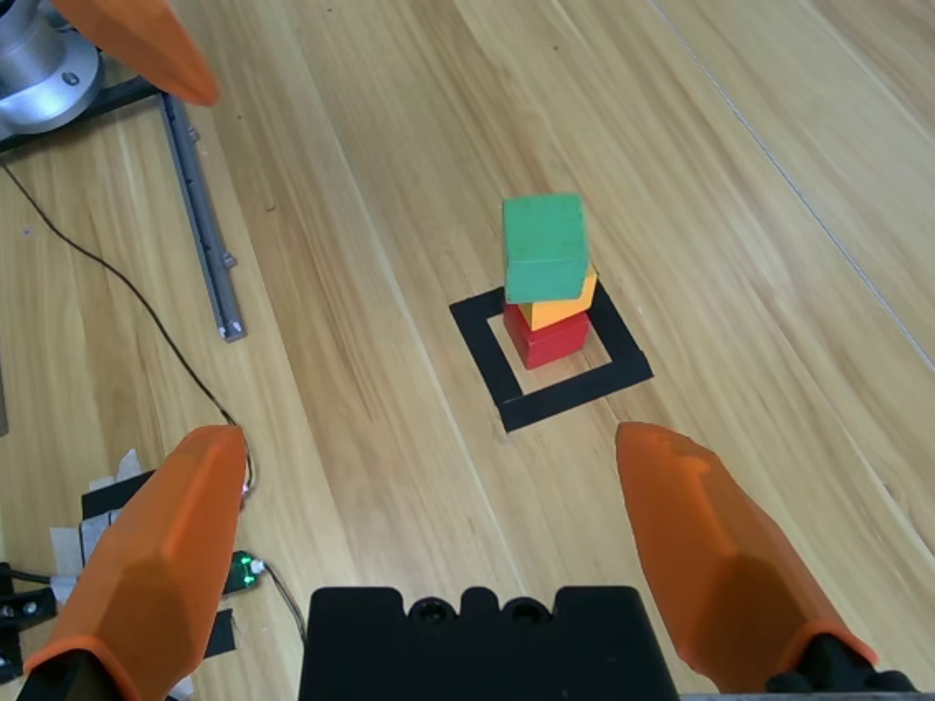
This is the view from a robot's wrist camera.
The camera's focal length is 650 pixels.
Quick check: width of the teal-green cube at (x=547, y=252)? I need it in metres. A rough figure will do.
0.04 metres
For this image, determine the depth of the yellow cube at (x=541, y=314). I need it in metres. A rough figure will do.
0.37 metres
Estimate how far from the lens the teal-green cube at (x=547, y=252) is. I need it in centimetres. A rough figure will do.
32 centimetres
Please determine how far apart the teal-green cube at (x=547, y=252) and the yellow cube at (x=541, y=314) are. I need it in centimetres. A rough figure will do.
6 centimetres
